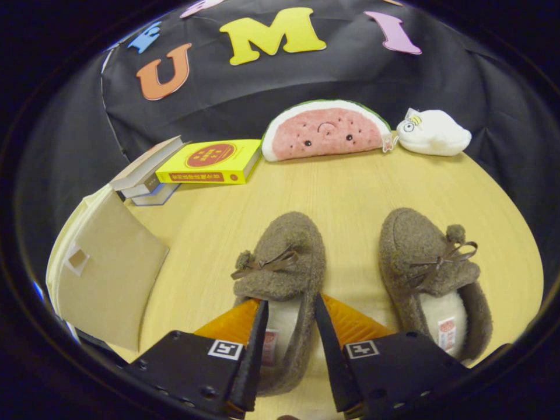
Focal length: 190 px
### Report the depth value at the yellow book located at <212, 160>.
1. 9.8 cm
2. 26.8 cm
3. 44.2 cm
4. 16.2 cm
3. 44.2 cm

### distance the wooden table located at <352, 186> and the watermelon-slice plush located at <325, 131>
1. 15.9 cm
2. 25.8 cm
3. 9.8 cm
1. 15.9 cm

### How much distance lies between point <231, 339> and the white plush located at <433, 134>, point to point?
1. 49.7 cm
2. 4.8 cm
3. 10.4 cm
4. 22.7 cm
1. 49.7 cm

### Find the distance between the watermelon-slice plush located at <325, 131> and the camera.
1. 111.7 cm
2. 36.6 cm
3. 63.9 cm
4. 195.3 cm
2. 36.6 cm

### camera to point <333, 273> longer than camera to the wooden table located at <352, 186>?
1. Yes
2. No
2. No

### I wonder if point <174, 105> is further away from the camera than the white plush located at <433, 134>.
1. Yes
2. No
1. Yes

